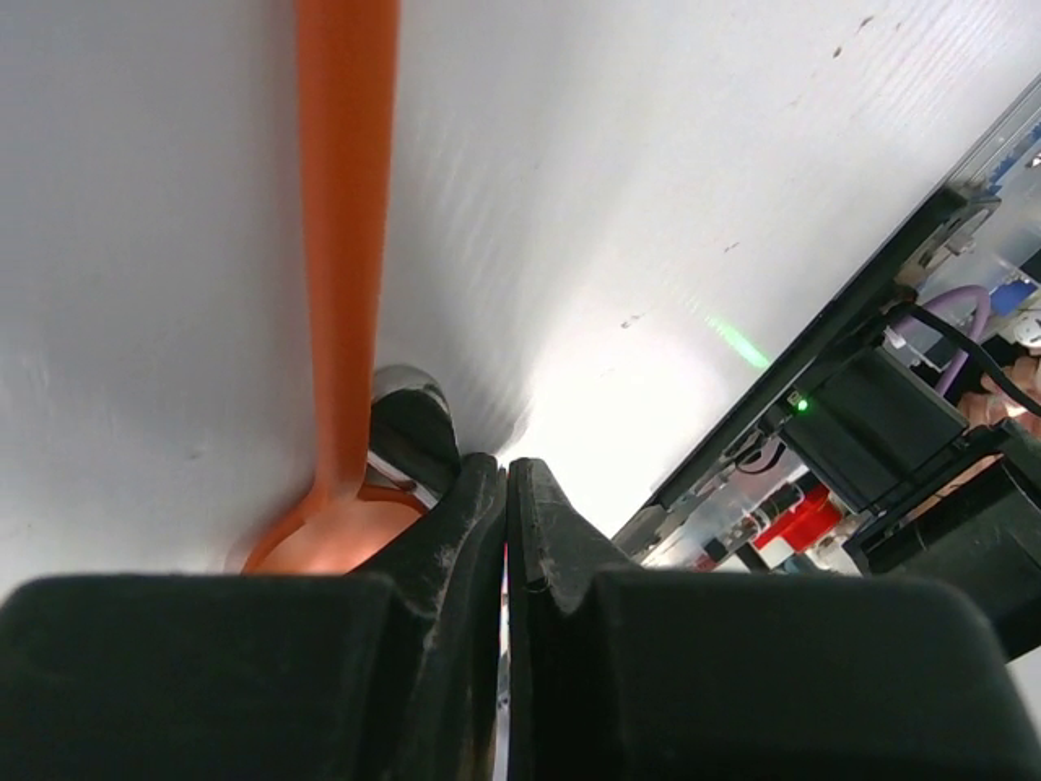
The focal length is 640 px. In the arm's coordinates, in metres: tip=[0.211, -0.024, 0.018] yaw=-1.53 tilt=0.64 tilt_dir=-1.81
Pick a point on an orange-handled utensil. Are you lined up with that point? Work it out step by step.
Orange-handled utensil: pixel (345, 244)
Spot straight below the gripper: (497, 454)
Offset right in the image ≈ -0.021 m
Offset up in the image ≈ 0.086 m
Image right, in the arm's axes = (cos(yaw), sin(yaw)) = (cos(-1.53), sin(-1.53)) = (0.041, -0.999)
Image up, in the arm's axes = (-sin(yaw), cos(yaw)) = (0.999, 0.041)
Move = offset right × image right + offset up × image up = -0.021 × (0.041, -0.999) + 0.086 × (0.999, 0.041) = (0.085, 0.025) m
Target = tip + move = (0.211, -0.024) + (0.085, 0.025) = (0.296, 0.001) m
Distance to move = √(0.085² + 0.025²) = 0.089 m
Lined up (within 0.02 m)? 0.089 ≥ 0.02, so no
